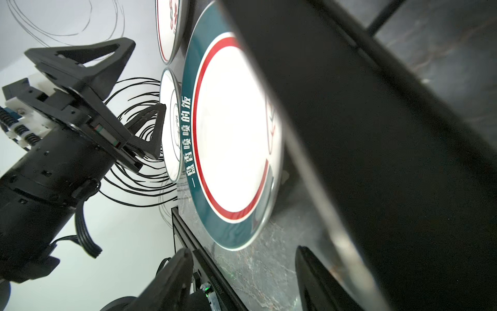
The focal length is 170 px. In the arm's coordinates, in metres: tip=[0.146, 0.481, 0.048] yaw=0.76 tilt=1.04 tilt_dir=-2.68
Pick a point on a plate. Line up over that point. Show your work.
Plate: pixel (230, 122)
Going straight down, the gripper lands at: (296, 230)
Offset right in the picture ≈ -0.076 m
Offset up in the picture ≈ 0.064 m
Picture right, in the arm's axes = (cos(yaw), sin(yaw)) = (cos(0.76), sin(0.76)) = (0.725, 0.689)
Picture up, in the arm's axes = (-sin(yaw), cos(yaw)) = (-0.689, 0.725)
Move = offset right × picture right + offset up × picture up = -0.076 × (0.725, 0.689) + 0.064 × (-0.689, 0.725) = (-0.099, -0.006) m
Goal = tip + move = (0.146, 0.481) + (-0.099, -0.006) = (0.047, 0.475) m
Distance to move = √((-0.099)² + (-0.006)²) = 0.099 m
Lined up before moving (within 0.02 m)? 0.099 ≥ 0.02, so no
